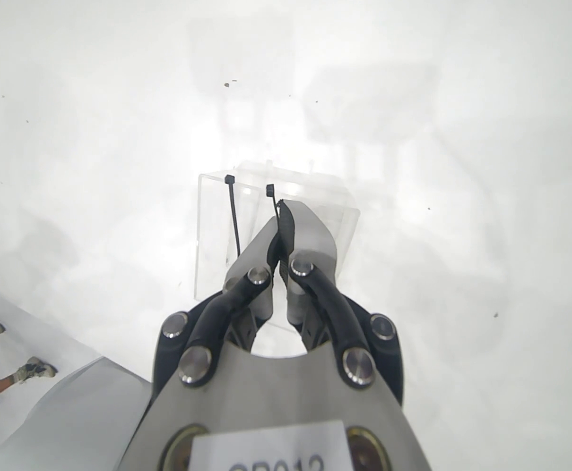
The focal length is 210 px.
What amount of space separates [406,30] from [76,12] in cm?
21.2

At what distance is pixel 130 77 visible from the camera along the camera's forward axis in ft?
0.470

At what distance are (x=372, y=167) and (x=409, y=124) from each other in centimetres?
3.0

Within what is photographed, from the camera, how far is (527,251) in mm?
125

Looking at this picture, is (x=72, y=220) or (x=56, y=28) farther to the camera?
(x=72, y=220)

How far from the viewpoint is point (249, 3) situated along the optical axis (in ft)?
0.350

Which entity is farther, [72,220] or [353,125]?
[72,220]

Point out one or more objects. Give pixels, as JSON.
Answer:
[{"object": "clear plastic stand", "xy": [204, 226]}]

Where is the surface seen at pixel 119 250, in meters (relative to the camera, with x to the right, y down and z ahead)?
(-0.166, 0.014, 0.224)

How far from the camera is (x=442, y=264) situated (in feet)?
0.469

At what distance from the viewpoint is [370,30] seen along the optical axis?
0.097 metres

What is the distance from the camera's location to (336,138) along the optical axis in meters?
0.125

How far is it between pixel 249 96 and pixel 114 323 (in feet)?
1.006

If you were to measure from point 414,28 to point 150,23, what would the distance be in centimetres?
15.7

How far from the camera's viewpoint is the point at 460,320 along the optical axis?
0.516ft

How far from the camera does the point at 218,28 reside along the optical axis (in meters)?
0.116

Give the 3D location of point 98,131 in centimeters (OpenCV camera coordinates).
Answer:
(-15.0, -8.4, 17.0)

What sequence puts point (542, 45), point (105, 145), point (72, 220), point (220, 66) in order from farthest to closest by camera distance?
point (72, 220) > point (105, 145) > point (220, 66) > point (542, 45)
